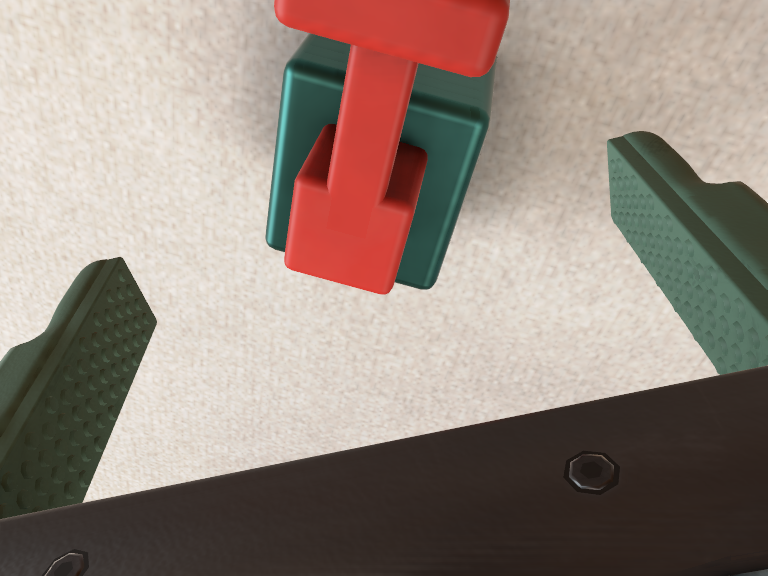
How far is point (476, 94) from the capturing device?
0.826ft

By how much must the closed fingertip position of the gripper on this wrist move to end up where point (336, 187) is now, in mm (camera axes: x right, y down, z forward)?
(-12, -21, 66)

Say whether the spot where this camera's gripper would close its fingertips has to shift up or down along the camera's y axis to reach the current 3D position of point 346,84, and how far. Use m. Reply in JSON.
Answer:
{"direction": "up", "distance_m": 0.049}

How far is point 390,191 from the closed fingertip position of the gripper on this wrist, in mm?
75

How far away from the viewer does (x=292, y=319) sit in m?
0.42

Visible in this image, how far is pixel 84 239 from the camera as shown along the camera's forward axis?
40.6 centimetres

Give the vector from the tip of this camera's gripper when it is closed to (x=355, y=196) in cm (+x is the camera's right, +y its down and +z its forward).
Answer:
(-0.5, -1.9, 6.7)

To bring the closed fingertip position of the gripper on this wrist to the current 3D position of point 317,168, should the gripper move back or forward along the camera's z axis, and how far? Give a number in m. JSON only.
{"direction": "forward", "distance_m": 0.073}

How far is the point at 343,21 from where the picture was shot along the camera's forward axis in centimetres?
16.9

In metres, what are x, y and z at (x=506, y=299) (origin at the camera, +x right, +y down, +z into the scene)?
(0.070, 0.007, 0.380)

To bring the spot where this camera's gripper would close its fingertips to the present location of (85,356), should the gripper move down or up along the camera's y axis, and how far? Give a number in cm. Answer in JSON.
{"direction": "down", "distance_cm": 2.5}

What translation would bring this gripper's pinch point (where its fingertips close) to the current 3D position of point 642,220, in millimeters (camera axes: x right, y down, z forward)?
(54, -1, -25)

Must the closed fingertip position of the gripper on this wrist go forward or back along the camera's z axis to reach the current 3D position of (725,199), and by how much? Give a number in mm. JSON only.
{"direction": "back", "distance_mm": 42}

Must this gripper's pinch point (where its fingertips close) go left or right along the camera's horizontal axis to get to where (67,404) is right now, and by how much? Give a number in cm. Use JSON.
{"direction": "left", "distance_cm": 5.3}

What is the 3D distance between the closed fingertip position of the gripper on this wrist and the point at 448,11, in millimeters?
61

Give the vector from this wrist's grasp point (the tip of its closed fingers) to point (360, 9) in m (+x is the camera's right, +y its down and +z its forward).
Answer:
(-0.002, -0.058, 0.014)

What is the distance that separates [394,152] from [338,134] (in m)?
0.02

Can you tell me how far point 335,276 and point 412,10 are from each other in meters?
0.10

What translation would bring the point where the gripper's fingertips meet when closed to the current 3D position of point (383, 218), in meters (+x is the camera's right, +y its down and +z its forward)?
(0.004, -0.012, 0.071)
